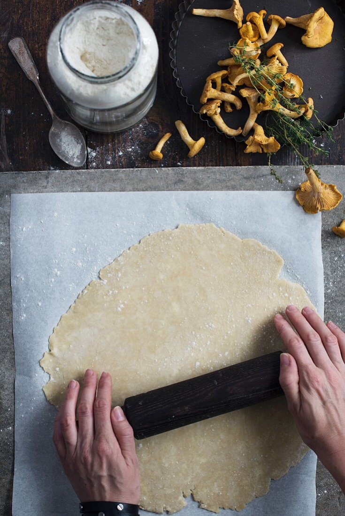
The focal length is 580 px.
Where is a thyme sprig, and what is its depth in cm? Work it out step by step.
Position in the image: (278, 117)
Endpoints: (235, 45), (314, 169)
Size in pixels = √((314 - 235)² + (169 - 45)²) = 147 px
Actual size ≈ 19.6 cm
Depth = focal length × actual size / size in pixels = 580 × 19.6 / 147 = 77.3 cm
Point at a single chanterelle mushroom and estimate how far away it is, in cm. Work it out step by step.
Position in the image: (314, 27)
Endpoints: (287, 16), (331, 37)
Size in pixels = √((331 - 287)² + (37 - 16)²) = 49 px
Actual size ≈ 6.5 cm
Depth = focal length × actual size / size in pixels = 580 × 6.5 / 49 = 76.9 cm
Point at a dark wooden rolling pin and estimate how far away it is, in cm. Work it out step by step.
Position in the image: (205, 396)
Endpoints: (129, 421), (278, 373)
Size in pixels = √((278 - 129)² + (421 - 373)²) = 157 px
Actual size ≈ 19.7 cm
Depth = focal length × actual size / size in pixels = 580 × 19.7 / 157 = 72.8 cm
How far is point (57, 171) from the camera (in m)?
0.812
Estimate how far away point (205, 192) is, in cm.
81.2
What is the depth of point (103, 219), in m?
0.807
